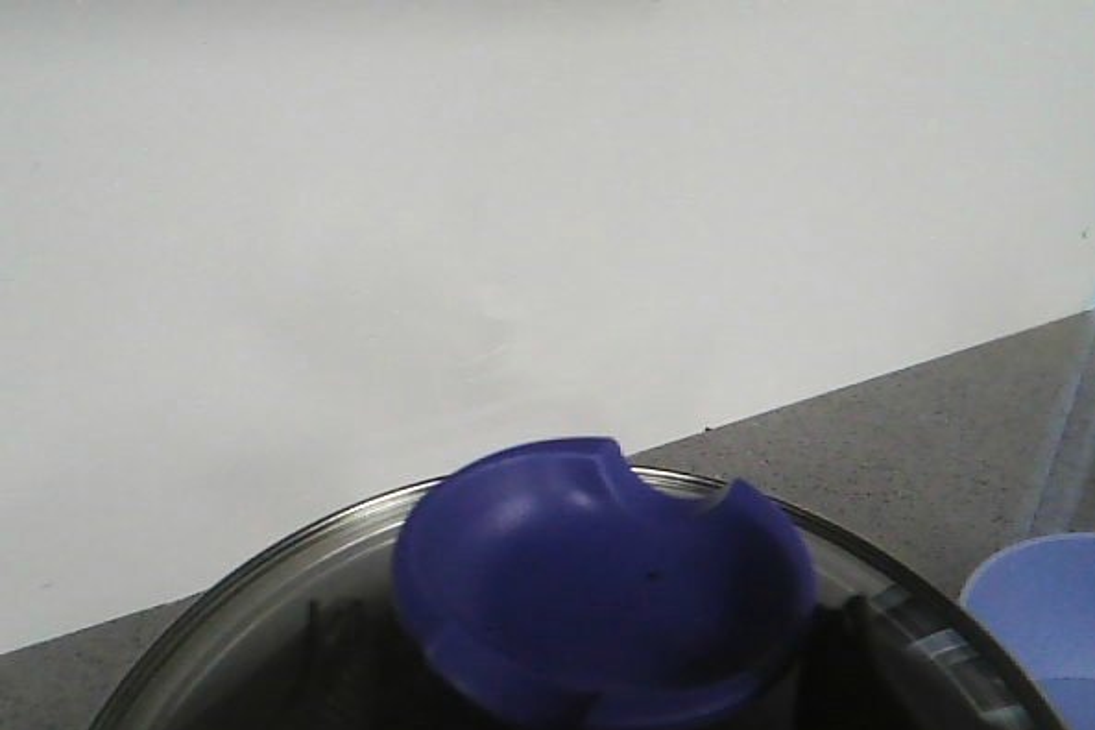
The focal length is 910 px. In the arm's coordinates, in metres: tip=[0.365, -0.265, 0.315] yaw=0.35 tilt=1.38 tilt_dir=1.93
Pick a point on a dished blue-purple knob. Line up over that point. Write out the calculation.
Dished blue-purple knob: pixel (588, 601)
Spot straight below the gripper: (588, 666)
Offset right in the image ≈ 0.000 m
Offset up in the image ≈ 0.011 m
Image right, in the arm's axes = (cos(yaw), sin(yaw)) = (cos(0.35), sin(0.35)) = (0.939, 0.343)
Image up, in the arm's axes = (-sin(yaw), cos(yaw)) = (-0.343, 0.939)
Move = offset right × image right + offset up × image up = 0.000 × (0.939, 0.343) + 0.011 × (-0.343, 0.939) = (-0.004, 0.010) m
Target = tip + move = (0.365, -0.265) + (-0.004, 0.010) = (0.361, -0.255) m
Distance to move = √((-0.004)² + 0.010²) = 0.011 m
Lined up before the move (within 0.02 m)? 0.011 < 0.02, so yes
